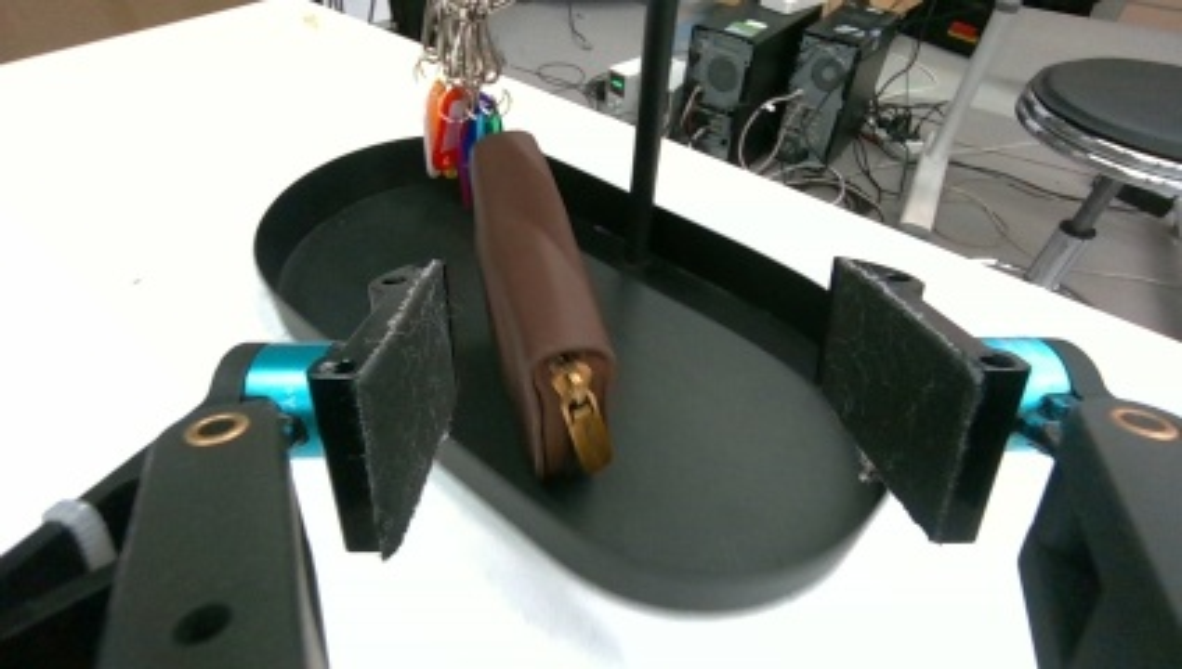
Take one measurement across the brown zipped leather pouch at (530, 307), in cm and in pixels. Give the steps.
Actual size ≈ 3.2 cm
Endpoints: (492, 317), (592, 292)
Size in the image = √((592 − 492)² + (317 − 292)²) = 103 px
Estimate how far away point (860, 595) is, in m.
0.193
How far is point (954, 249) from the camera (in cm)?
135.6
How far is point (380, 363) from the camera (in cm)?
7.9
